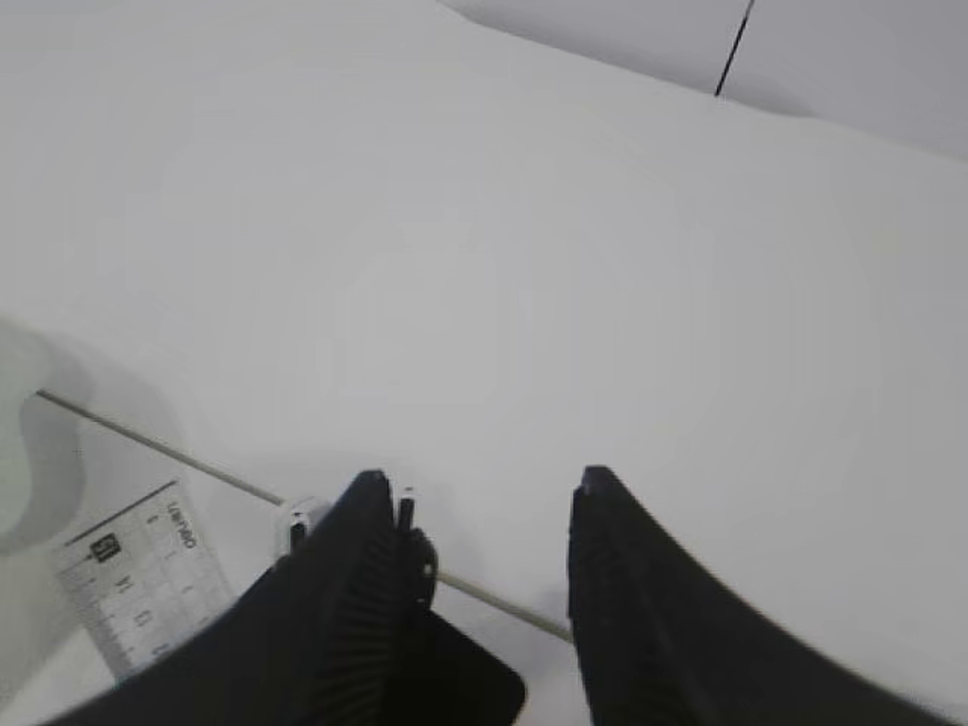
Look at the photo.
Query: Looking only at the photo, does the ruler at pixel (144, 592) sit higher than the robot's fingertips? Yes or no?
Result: no
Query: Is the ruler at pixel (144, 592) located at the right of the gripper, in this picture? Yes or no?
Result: no
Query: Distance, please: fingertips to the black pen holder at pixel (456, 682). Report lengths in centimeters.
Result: 9.7cm
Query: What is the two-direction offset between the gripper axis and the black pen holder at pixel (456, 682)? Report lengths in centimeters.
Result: left 0.6cm, then down 8.9cm
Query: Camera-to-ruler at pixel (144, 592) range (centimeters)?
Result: 16.8cm
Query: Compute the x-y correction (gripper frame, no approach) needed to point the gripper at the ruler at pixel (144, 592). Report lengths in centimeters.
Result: left 7.5cm, then down 4.9cm
